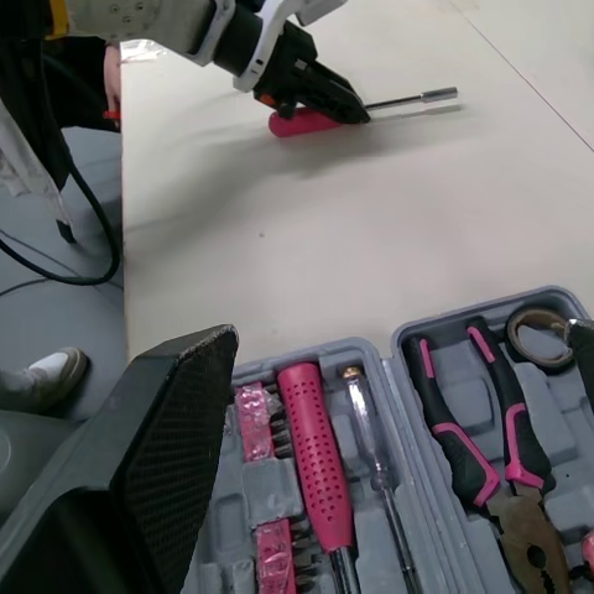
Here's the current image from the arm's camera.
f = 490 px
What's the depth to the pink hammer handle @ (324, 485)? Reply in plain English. The distance from the camera to the pink hammer handle @ (324, 485) is 9.6 inches.
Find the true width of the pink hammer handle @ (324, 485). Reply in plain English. In reality, the pink hammer handle @ (324, 485) is 0.9 inches wide.
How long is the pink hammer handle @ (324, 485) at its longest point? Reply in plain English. Based on the photo, the length of the pink hammer handle @ (324, 485) is estimated at 4.0 inches.
